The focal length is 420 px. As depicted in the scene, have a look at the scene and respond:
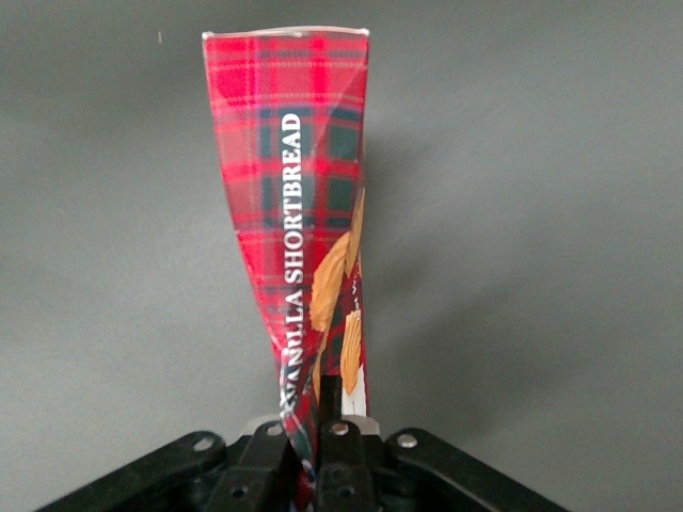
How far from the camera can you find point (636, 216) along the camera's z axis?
0.776ft

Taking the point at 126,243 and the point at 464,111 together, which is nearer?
the point at 464,111

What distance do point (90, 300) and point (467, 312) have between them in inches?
9.45

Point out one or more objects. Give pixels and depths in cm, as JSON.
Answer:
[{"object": "red cookie box", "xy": [288, 212], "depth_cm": 9.6}]

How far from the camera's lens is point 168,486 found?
0.095 m

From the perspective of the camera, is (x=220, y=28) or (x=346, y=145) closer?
(x=346, y=145)

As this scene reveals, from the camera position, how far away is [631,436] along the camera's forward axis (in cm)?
25.0

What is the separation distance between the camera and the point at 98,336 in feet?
0.880

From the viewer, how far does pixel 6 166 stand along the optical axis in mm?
263

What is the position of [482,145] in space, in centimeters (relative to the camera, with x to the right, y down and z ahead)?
(8.1, -6.8, 24.0)

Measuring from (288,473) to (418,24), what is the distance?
0.238 metres

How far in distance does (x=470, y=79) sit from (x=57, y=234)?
0.896ft

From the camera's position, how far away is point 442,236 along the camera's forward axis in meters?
0.247

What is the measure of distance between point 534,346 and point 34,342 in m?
0.320

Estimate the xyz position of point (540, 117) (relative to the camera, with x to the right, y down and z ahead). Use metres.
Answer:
(0.112, -0.082, 0.236)

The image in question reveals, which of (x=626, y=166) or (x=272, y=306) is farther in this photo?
(x=626, y=166)

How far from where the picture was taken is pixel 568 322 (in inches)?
9.69

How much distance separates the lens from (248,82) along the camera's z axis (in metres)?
0.092
